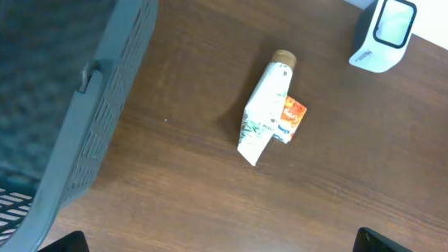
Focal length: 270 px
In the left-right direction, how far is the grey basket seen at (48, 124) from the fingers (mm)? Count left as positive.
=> +282
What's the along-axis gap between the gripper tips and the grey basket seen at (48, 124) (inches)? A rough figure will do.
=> 13
